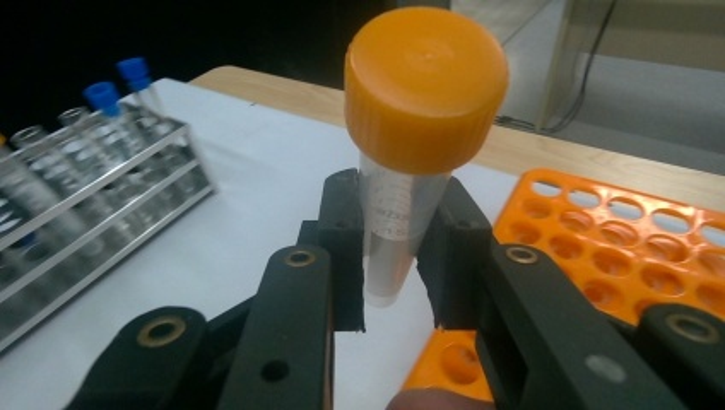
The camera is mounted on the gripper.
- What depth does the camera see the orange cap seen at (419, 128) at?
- 5.1 cm or so.
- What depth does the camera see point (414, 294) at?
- 24.9 cm or so.
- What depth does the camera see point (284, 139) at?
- 40.5 cm or so.
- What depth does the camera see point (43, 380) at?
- 23.2 cm or so.
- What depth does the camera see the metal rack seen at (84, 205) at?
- 27.4 cm or so.
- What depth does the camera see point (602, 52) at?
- 121.2 cm or so.
